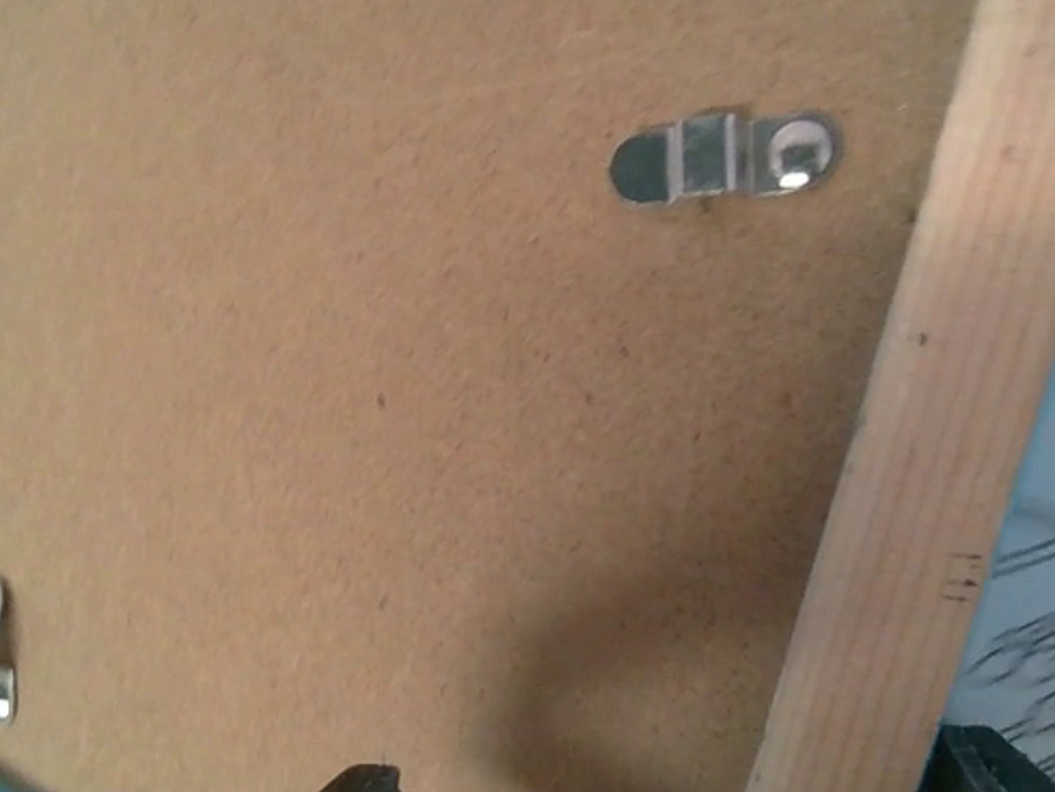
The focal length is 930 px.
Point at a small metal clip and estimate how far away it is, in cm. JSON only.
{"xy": [715, 154], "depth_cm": 10.2}
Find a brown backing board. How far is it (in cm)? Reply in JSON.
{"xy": [201, 331], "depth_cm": 13.4}
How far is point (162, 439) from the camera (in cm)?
13.8
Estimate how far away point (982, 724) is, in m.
0.096
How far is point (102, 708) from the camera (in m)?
0.144
